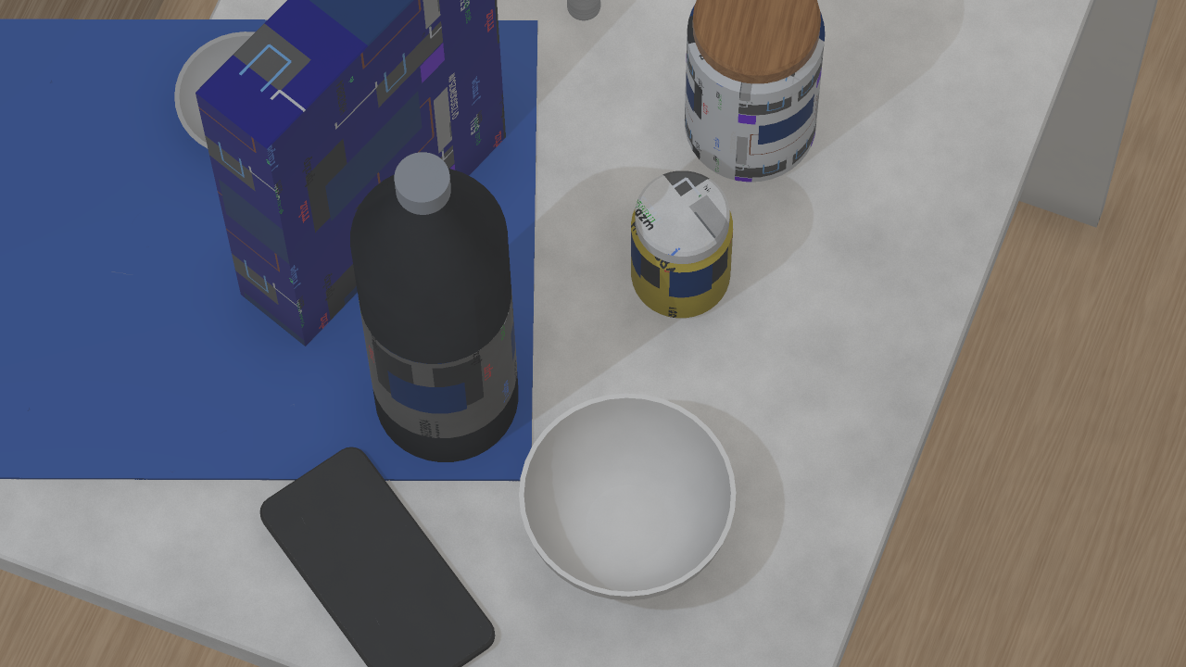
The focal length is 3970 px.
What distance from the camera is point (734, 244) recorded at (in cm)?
246.7

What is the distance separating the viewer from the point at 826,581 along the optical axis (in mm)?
2379

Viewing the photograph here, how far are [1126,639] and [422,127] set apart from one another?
1.185 m

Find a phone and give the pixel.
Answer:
(375, 567)

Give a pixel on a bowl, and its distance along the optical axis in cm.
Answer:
(627, 496), 239.8 cm

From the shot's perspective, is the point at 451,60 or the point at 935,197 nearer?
the point at 451,60

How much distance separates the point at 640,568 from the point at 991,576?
1.033 m

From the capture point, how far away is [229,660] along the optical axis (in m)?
3.339

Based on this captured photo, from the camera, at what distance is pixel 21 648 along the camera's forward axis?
10.971 feet

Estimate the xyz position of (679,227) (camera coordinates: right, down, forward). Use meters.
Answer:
(0.052, -0.063, 2.367)

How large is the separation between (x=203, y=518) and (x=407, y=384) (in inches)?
7.03

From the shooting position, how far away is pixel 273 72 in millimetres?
2200

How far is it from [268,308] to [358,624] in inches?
8.28

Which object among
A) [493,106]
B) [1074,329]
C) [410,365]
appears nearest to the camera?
[410,365]

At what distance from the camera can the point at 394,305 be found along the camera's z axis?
2199 millimetres

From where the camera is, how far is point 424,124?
2.360 meters

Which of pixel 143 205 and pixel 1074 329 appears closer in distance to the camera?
pixel 143 205

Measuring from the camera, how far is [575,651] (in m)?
2.363

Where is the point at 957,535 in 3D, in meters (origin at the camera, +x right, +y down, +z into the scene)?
(0.310, 0.172, 3.376)
